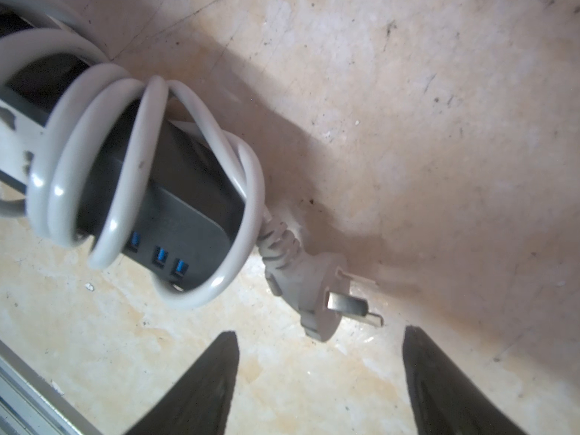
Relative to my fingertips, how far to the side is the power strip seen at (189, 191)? Left 4.8 cm.
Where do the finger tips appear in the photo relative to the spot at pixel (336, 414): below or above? Above.
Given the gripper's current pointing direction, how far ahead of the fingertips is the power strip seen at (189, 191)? Roughly 2.2 cm.
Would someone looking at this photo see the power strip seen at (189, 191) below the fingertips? No.
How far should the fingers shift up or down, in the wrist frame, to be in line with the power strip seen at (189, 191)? Up 5.2 cm.
